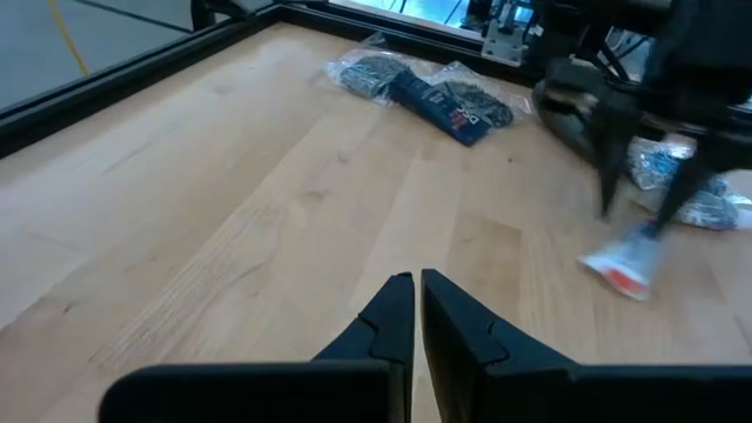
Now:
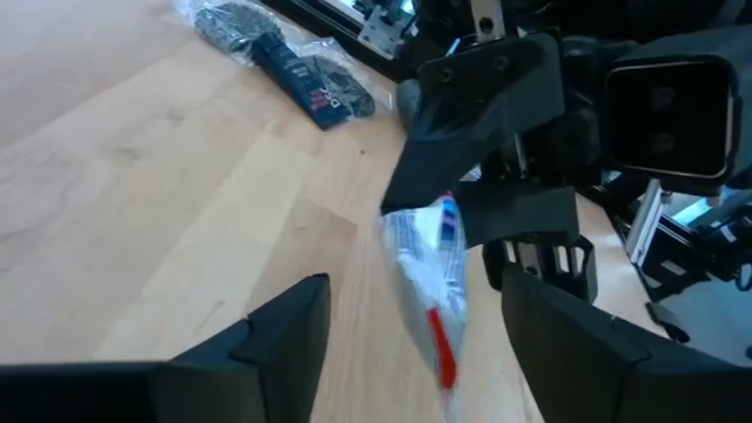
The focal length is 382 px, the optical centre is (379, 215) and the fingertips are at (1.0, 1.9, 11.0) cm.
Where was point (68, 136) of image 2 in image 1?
[274, 190]
